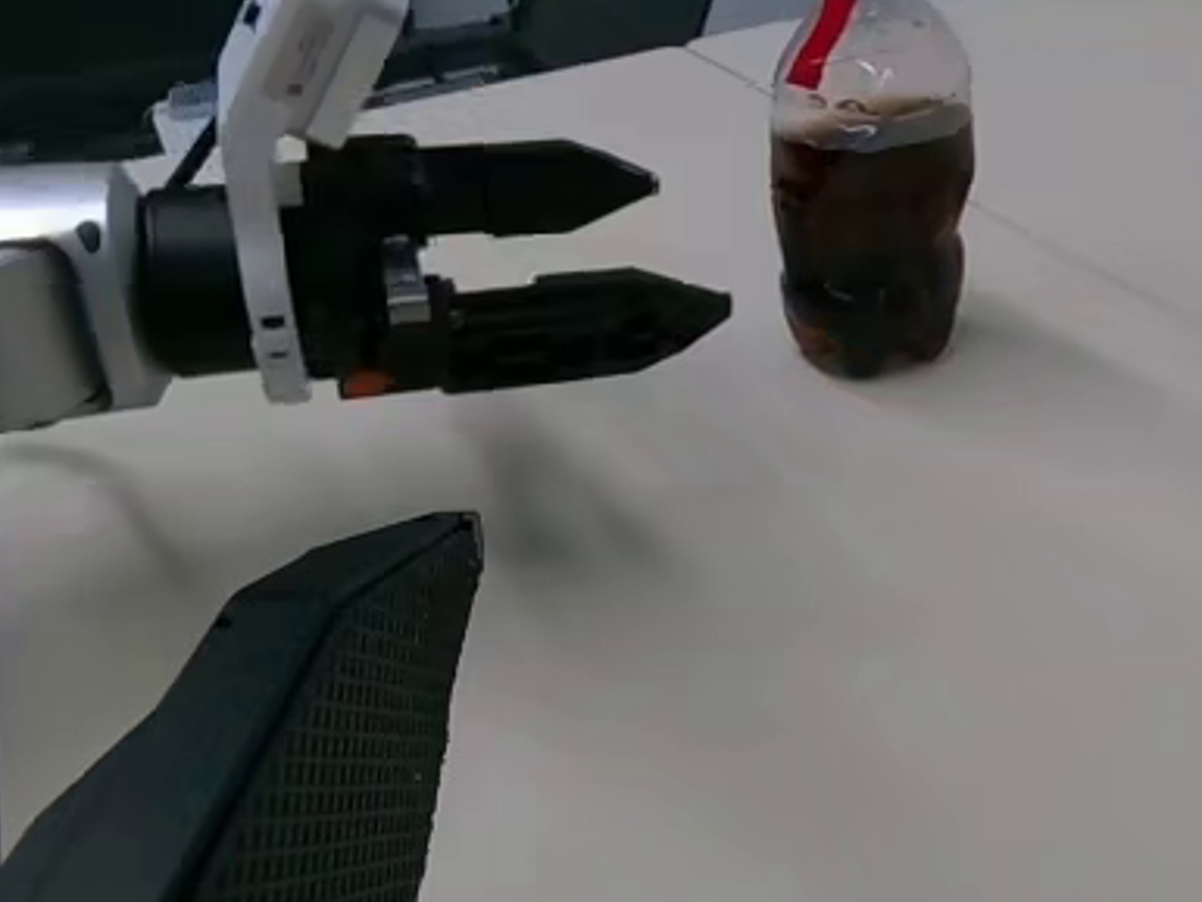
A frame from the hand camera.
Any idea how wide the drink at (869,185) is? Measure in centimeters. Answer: 5.6 centimetres
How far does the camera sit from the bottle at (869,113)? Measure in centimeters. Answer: 36.7 centimetres
